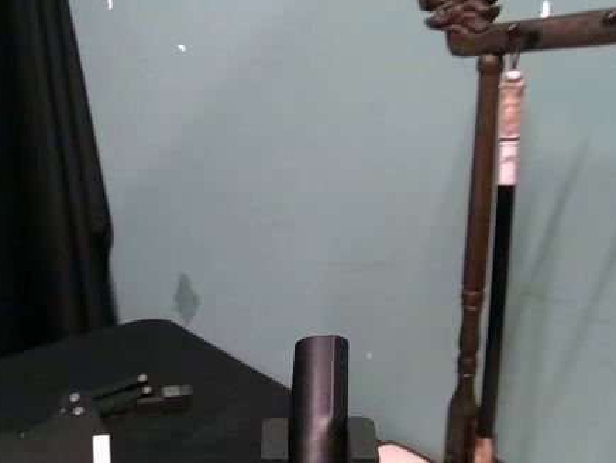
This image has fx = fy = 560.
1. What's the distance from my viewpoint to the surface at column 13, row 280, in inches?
Its depth is about 32.6 inches.
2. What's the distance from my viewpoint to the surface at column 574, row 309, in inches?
Its depth is about 14.3 inches.
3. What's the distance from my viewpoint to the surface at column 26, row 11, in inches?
Its depth is about 31.0 inches.
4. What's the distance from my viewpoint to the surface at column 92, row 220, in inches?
Its depth is about 34.6 inches.
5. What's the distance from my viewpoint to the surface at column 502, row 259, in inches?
Its depth is about 10.3 inches.
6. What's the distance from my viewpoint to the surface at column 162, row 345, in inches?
Its depth is about 27.9 inches.
